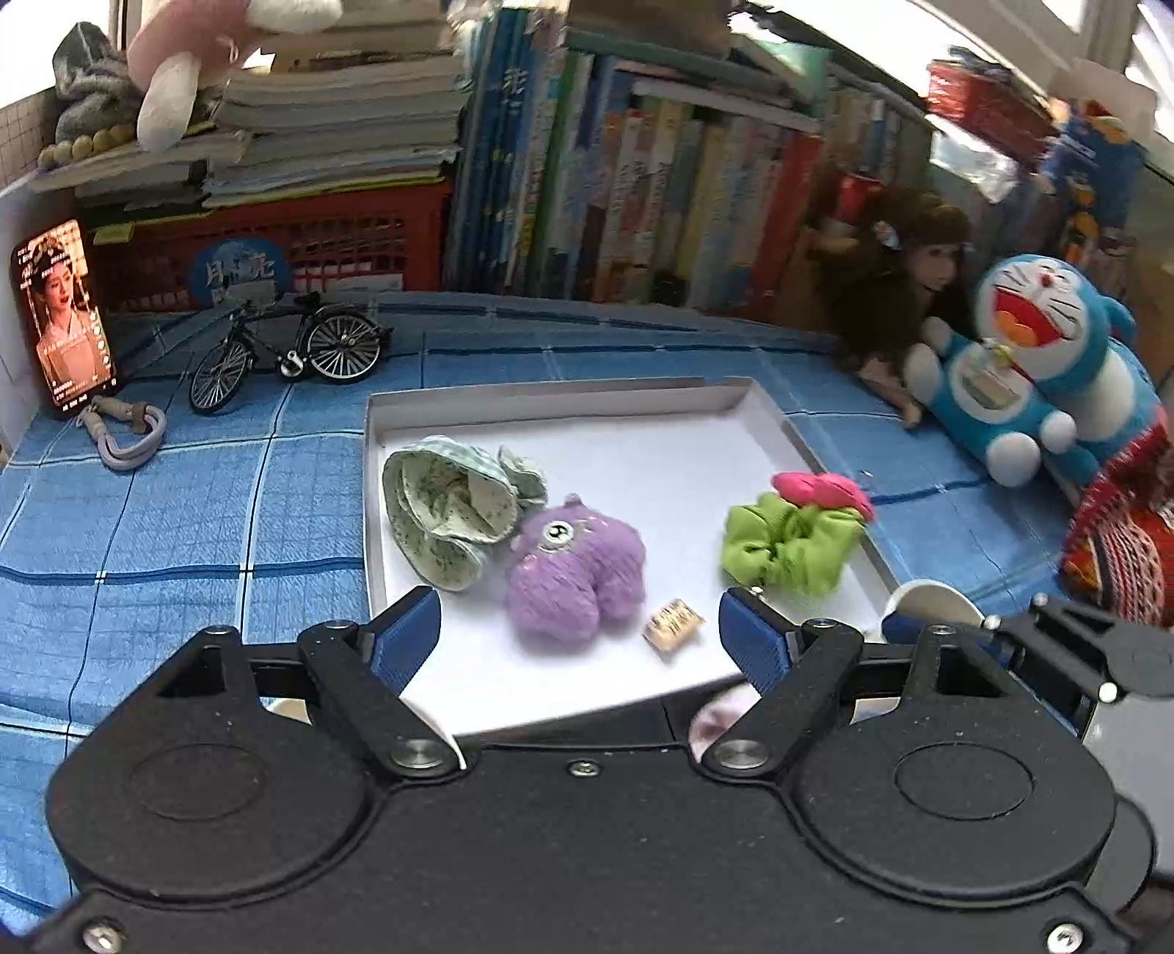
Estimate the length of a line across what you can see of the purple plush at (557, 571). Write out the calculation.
Actual size ≈ 7.1 cm
Endpoints: (509, 568), (643, 579)
Size in the image = √((643 - 509)² + (579 - 568)²) = 134 px
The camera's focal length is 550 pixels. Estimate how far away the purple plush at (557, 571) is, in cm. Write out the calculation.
Distance = focal length × actual size / size in the image = 550 × 7.1 / 134 = 29.1 cm
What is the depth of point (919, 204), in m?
0.438
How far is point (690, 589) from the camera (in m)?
0.311
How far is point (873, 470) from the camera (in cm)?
42.8
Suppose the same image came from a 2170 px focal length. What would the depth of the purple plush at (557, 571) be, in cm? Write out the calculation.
Distance = focal length × actual size / size in the image = 2170 × 7.1 / 134 = 115.0 cm
